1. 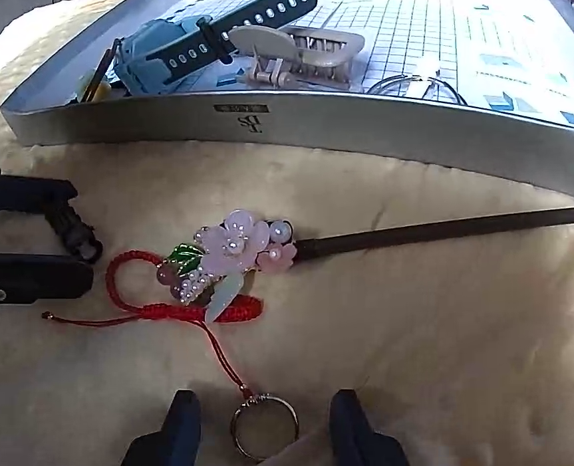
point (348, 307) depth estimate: 12.6 cm.
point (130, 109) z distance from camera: 17.6 cm.
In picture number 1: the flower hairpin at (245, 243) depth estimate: 13.6 cm.
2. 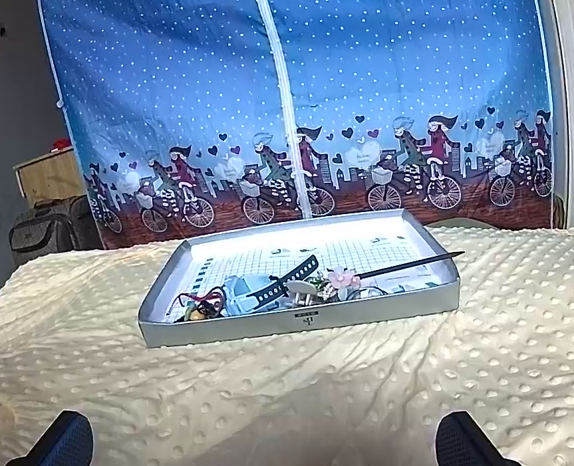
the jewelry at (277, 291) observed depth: 42.4 cm.
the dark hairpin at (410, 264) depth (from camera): 42.8 cm.
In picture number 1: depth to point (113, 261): 15.1 cm.
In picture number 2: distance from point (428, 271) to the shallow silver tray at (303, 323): 18.4 cm.
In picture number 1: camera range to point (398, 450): 8.0 cm.
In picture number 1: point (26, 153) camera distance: 21.4 cm.
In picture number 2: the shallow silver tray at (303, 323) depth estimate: 40.1 cm.
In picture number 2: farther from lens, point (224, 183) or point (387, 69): Point (224, 183).
